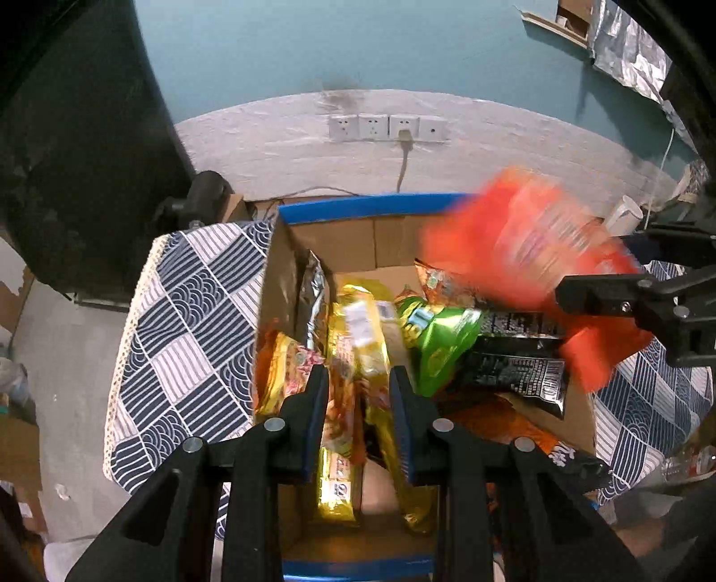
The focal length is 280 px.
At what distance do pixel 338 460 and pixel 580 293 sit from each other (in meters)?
0.209

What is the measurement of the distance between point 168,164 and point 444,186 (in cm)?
91.2

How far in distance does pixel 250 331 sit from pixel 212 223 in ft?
1.949

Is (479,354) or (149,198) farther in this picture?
(149,198)

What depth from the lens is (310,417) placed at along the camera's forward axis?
0.085m

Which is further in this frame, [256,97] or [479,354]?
[256,97]

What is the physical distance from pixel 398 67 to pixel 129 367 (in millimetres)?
831

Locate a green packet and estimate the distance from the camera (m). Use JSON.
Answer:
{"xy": [443, 340], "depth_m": 0.195}

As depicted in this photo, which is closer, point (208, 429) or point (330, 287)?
point (208, 429)

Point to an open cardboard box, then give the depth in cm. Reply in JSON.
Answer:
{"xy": [372, 206], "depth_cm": 25.9}

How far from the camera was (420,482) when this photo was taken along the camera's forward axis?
2.59 inches

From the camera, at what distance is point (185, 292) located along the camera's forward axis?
332 millimetres

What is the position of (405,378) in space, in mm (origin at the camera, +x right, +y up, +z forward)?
(20, -31, 108)

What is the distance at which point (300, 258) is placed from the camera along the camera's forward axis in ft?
1.018

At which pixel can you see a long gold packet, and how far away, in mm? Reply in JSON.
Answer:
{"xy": [359, 336], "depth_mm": 212}

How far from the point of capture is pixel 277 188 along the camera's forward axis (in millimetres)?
872

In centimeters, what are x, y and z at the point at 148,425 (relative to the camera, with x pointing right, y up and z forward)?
(-25.5, -15.1, 24.0)

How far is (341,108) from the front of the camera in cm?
61.9

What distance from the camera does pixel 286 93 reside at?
0.572 metres

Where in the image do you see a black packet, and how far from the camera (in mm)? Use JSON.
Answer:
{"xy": [519, 358], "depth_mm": 171}

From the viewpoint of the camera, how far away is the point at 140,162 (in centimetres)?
51.3
